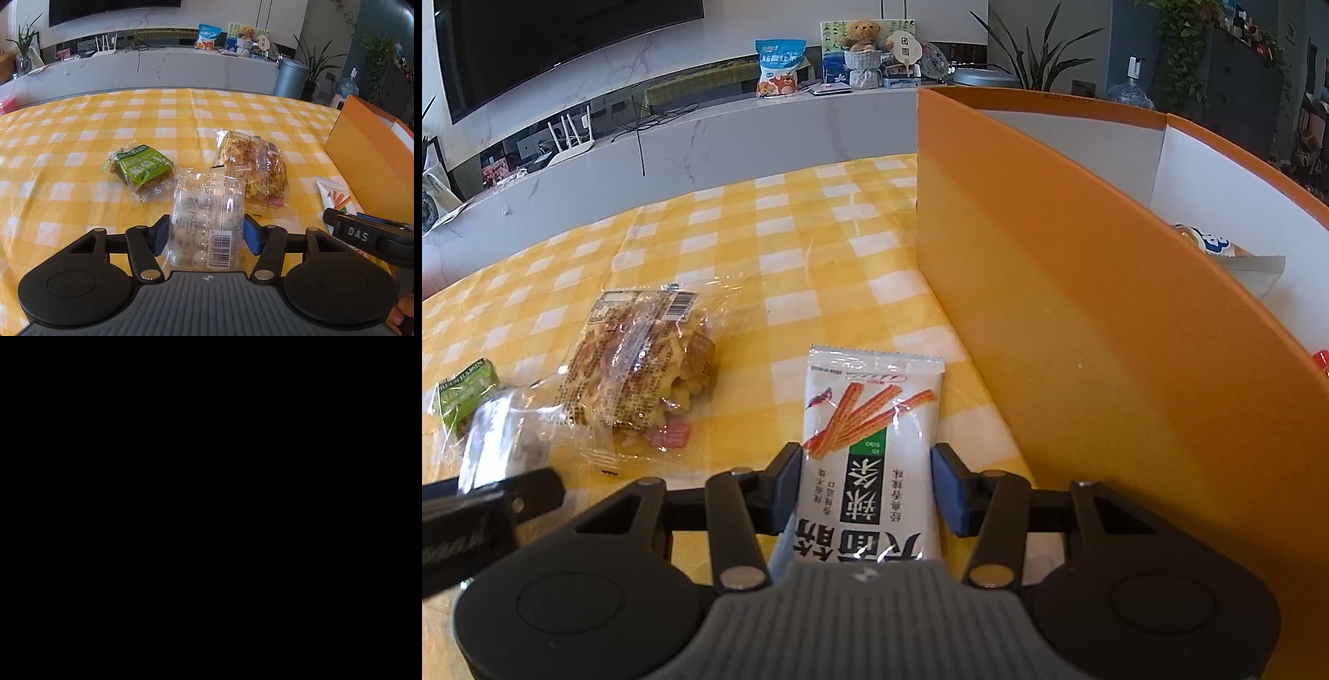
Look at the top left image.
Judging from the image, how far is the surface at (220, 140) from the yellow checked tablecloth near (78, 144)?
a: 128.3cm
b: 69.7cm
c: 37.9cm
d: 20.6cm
d
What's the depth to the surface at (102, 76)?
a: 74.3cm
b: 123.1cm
b
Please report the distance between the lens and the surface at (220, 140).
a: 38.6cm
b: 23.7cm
b
